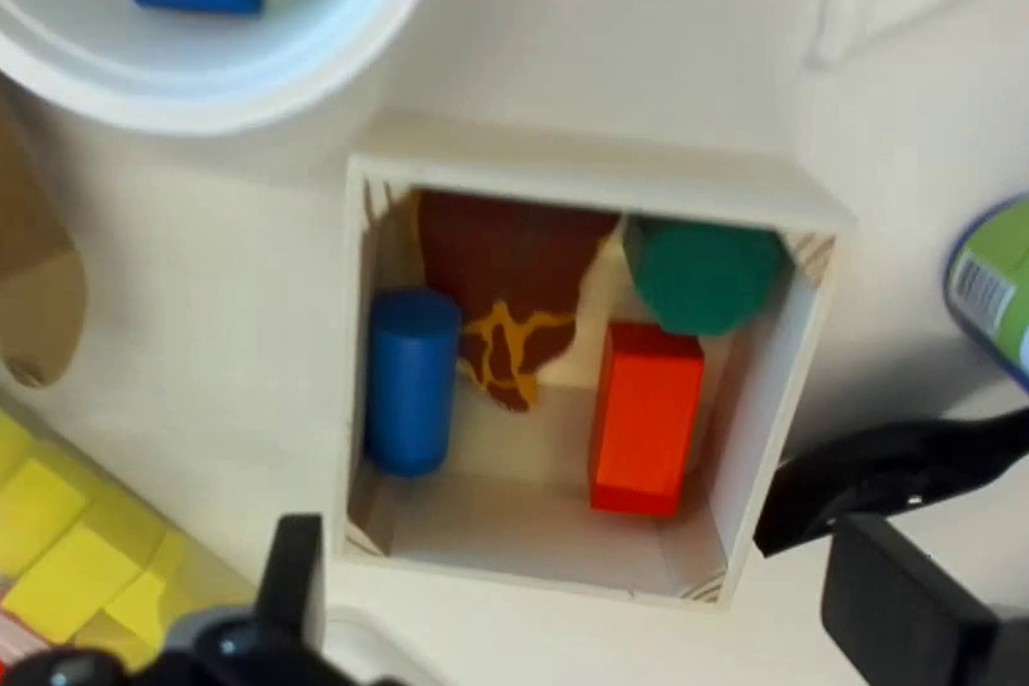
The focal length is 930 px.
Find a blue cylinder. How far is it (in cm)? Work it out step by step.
Location: (410, 383)
Edges: (408, 477), (417, 287)
Apparent size = √((417 - 408)² + (477 - 287)²) = 190 px
True size ≈ 6.4 cm
Distance = focal length · true size / apparent size = 930 · 6.4 / 190 = 31.3 cm
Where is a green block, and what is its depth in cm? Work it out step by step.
Location: (707, 275)
Edges: (628, 272), (776, 287)
Apparent size = √((776 - 628)² + (287 - 272)²) = 149 px
True size ≈ 4.3 cm
Distance = focal length · true size / apparent size = 930 · 4.3 / 149 = 26.8 cm
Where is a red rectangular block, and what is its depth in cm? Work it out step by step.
Location: (647, 416)
Edges: (595, 412), (696, 427)
Apparent size = √((696 - 595)² + (427 - 412)²) = 102 px
True size ≈ 3.2 cm
Distance = focal length · true size / apparent size = 930 · 3.2 / 102 = 29.2 cm
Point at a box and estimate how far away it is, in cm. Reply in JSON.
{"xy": [523, 568], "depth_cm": 30.1}
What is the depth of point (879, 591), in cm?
14.2
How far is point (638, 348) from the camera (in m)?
0.295
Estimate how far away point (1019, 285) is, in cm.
26.3
